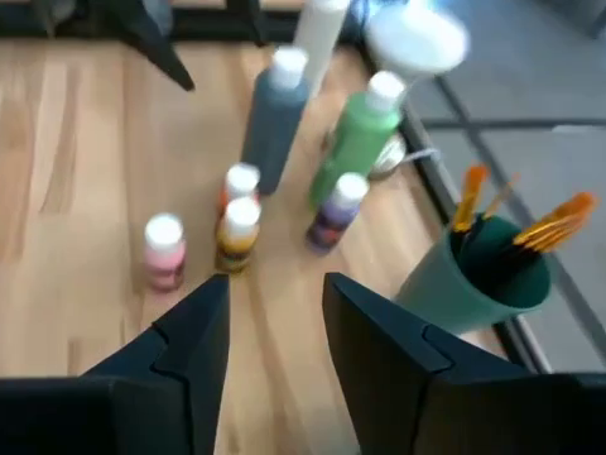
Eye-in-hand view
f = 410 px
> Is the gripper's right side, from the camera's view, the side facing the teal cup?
yes
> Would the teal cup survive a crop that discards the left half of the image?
yes
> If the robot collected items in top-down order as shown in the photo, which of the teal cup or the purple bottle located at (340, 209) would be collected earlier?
the purple bottle
